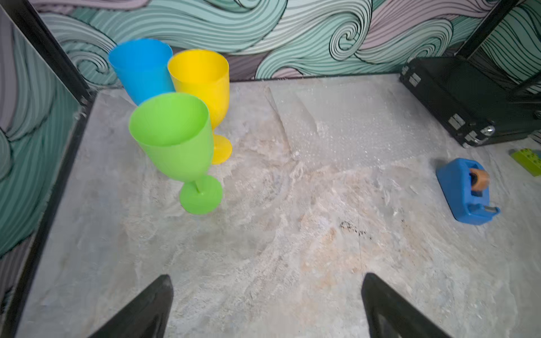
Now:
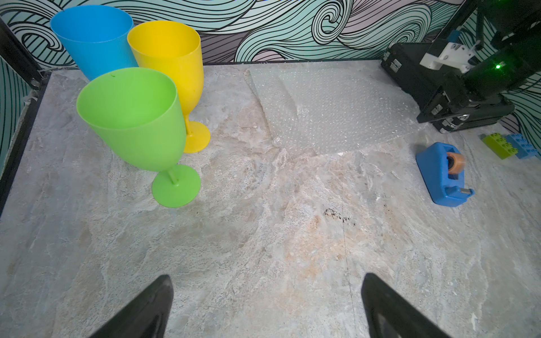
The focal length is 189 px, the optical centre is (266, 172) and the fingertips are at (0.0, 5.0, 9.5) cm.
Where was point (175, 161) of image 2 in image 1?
[203, 173]
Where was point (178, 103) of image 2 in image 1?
[209, 123]
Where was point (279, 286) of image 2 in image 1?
[294, 294]
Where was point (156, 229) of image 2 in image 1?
[182, 233]
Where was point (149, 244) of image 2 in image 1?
[176, 247]
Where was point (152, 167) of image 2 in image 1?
[183, 178]
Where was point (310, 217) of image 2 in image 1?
[326, 229]
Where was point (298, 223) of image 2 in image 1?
[314, 235]
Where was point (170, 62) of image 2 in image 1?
[203, 87]
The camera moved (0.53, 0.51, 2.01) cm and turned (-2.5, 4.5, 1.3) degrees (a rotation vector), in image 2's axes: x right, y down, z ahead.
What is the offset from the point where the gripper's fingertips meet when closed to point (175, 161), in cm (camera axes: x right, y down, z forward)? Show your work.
Same point in image 1: (203, 173)
Lens distortion: small
Corrected for the turn = (203, 173) rotated by (2.5, -4.5, -1.3) degrees = (186, 166)
Shift in x = 186 − 175 = 11 px
Pixels from centre = 186 − 266 = -80 px
Depth = (focal length × move right − pixels from centre × move ahead) / shift = (189 × 0.53 − (-80) × 2.01) / 11 = (100.17 − (-160.8)) / 11 = 260.97 / 11 = 23.7 cm
Right of the camera = (x − centre x) × depth / focal length = (175 − 266) × 23.7 / 189 = -11.4 cm
Down from the camera = (y − centre y) × depth / focal length = (161 − 172) × 23.7 / 189 = -1.4 cm
From the fingertips = (right, down, depth) − fingertips = (-11.4, -1.4, 23.7) − (0.0, 5.0, 9.5) = (-11.4, -6.4, 14.2) cm
Between the fingers? no
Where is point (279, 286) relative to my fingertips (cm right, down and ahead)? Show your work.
Same point in image 1: (294, 294)
Lens distortion: small
Corrected for the turn = (294, 294) rotated by (2.5, -4.5, -1.3) degrees = (281, 281)
Shift in y = 281 − 286 = -5 px, too small to triangulate
Depth by eye ≈ 26.8 cm
Right of the camera ≈ 1.8 cm
Down from the camera ≈ 15.1 cm
From the fingertips = (right, down, depth) − fingertips = (1.8, 15.1, 26.8) − (0.0, 5.0, 9.5) = (1.8, 10.1, 17.3) cm
Between the fingers? no
